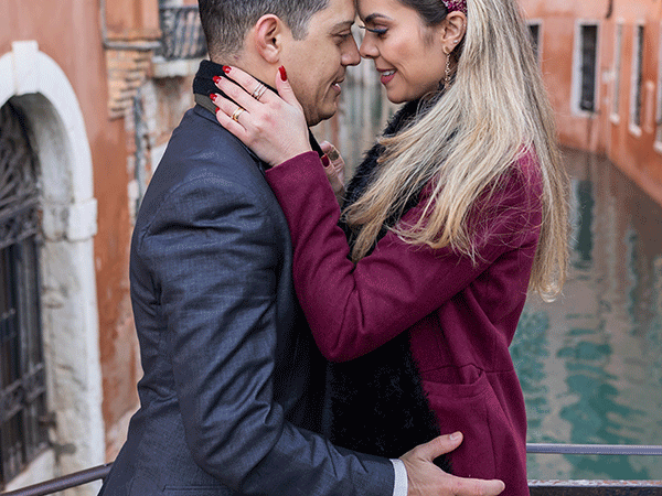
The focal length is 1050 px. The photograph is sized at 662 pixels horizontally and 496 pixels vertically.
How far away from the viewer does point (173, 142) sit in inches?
64.8

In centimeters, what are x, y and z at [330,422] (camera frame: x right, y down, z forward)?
(0, 30, 182)

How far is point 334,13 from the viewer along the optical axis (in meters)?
1.73

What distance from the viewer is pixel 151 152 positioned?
27.2 ft

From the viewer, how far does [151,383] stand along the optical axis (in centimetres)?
164

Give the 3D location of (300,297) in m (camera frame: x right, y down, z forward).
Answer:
(-0.05, 0.08, 1.62)

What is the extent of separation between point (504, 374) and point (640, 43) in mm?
15666

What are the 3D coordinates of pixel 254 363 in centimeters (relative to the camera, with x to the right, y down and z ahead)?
(-11, 16, 146)

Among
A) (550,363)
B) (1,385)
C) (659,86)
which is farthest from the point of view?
(659,86)

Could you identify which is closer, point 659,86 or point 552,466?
point 552,466

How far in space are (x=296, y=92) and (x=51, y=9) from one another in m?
5.10

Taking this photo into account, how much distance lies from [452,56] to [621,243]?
12.4 metres

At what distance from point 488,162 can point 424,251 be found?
0.19 m

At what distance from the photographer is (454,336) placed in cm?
175

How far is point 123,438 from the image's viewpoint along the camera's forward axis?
25.9 feet

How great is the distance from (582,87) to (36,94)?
1540cm

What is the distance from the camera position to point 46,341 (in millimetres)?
7220

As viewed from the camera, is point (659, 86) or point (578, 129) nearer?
point (659, 86)

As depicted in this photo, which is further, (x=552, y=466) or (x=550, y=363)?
(x=550, y=363)

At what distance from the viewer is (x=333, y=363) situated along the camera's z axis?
181cm

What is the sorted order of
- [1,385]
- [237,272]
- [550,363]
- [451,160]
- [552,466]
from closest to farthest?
[237,272]
[451,160]
[1,385]
[552,466]
[550,363]

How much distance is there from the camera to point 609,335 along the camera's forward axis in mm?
11094

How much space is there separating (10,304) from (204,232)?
18.4 ft
